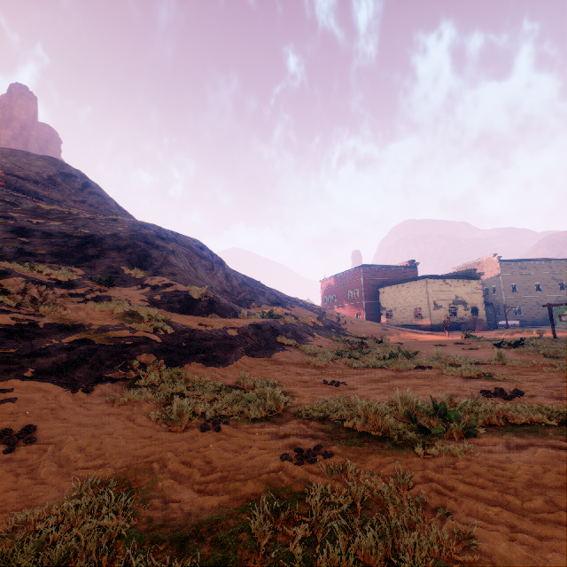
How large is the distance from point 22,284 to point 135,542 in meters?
8.48

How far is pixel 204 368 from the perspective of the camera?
7547 mm

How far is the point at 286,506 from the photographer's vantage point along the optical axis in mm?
2236

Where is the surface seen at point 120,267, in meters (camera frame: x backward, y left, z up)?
(-14.29, 8.19, 0.78)

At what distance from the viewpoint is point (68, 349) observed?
19.8 ft

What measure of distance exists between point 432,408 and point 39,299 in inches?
373

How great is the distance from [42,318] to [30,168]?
29.9 m

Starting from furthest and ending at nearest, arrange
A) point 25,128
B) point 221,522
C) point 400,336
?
point 25,128, point 400,336, point 221,522

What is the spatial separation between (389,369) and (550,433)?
17.0 feet

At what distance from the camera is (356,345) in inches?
588

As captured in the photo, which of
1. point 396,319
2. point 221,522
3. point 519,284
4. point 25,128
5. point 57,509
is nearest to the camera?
point 221,522

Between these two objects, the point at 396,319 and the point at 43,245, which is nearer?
the point at 43,245

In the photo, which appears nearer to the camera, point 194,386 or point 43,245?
point 194,386

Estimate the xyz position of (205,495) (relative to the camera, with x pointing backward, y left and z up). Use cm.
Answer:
(-253, 69, -189)

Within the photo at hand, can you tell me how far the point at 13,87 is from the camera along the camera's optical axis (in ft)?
224

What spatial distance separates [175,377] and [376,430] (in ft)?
14.7

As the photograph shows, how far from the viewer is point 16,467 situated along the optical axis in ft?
9.76

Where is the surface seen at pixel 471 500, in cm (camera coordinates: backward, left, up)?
(-231, -153, -177)

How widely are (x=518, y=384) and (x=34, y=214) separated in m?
23.9

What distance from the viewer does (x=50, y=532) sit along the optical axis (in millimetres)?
2012

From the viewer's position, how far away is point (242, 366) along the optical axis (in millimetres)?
8273

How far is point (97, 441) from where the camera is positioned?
3574 mm

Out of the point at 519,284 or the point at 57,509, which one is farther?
the point at 519,284
